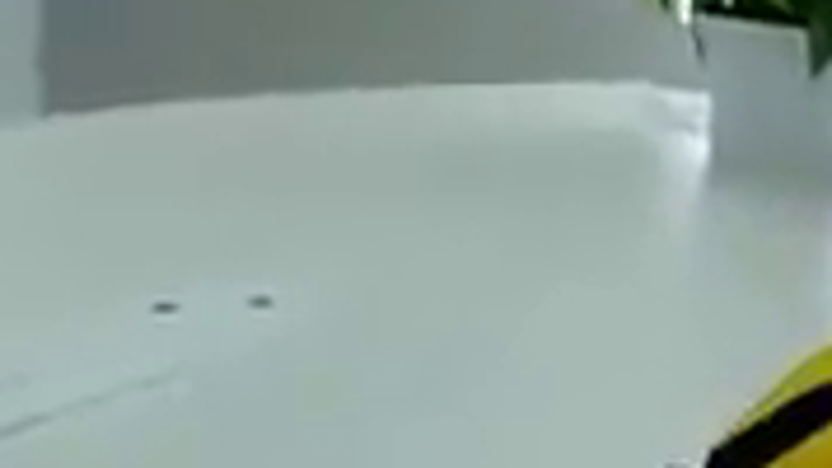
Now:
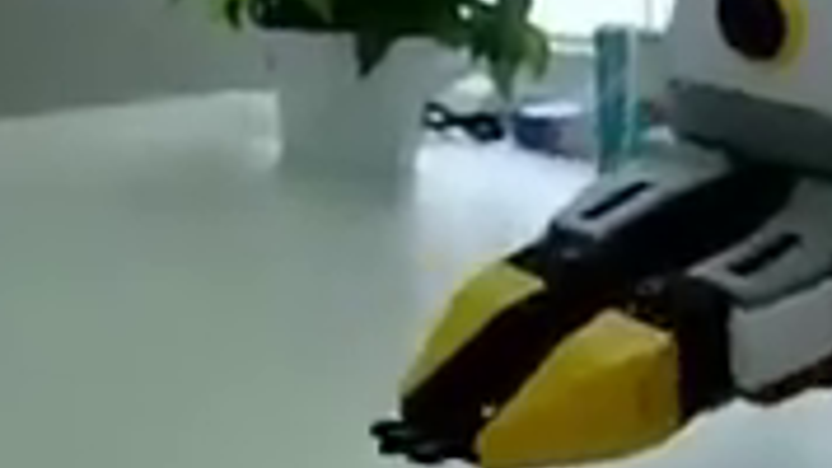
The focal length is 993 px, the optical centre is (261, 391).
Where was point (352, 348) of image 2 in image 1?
out of view
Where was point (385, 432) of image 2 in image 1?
moved
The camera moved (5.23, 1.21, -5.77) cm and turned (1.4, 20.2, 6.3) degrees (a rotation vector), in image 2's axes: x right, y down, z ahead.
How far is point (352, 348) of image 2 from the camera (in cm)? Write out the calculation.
In image 1: out of view, so can't triangulate
Estimated depth ~ 38.7 cm
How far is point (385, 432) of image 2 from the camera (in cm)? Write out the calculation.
In image 1: it moved, so can't triangulate
Estimated depth ~ 23.9 cm
